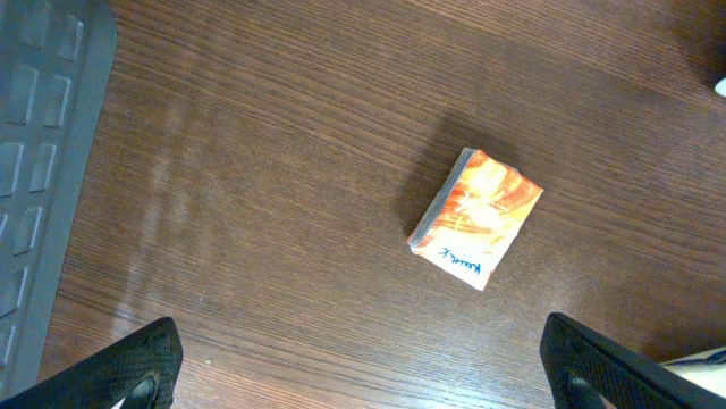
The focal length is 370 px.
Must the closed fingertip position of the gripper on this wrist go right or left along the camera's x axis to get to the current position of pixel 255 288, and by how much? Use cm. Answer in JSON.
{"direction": "left", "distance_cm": 7.5}

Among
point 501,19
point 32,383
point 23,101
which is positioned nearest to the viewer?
point 23,101

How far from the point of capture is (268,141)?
24.9 cm

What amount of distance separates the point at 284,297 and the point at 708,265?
29.8cm

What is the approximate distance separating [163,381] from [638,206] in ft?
0.953

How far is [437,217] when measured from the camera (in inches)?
8.82

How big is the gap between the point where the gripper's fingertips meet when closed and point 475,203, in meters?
0.146

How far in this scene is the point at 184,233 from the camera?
25.6cm

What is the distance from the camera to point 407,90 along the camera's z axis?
0.802 feet

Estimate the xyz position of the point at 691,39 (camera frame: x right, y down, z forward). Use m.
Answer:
(0.215, -0.109, 0.240)

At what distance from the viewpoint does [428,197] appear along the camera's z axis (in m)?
0.251

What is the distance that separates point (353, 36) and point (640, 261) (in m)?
0.251

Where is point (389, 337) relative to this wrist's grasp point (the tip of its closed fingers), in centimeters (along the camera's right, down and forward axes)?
(1.9, 6.1, 16.7)

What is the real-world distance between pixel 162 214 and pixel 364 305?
0.506ft

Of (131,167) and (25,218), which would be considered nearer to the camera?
(25,218)

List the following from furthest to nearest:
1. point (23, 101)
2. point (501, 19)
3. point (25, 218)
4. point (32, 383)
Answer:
1. point (32, 383)
2. point (501, 19)
3. point (25, 218)
4. point (23, 101)

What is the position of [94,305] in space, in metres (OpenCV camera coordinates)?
(-0.193, 0.072, 0.262)

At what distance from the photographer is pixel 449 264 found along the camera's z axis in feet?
0.739

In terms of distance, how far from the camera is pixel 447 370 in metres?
0.264

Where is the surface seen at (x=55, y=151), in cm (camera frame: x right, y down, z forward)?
(-17.5, -3.0, 20.6)

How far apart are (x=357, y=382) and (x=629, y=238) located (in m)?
0.216

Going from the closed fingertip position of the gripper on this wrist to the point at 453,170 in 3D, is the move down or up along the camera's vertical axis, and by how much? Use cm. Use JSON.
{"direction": "up", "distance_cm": 5.7}

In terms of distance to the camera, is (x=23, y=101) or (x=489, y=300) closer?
(x=23, y=101)

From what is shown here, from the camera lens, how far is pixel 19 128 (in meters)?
0.177

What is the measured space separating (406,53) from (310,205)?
11.9 cm

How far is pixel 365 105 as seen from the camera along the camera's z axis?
0.246 metres
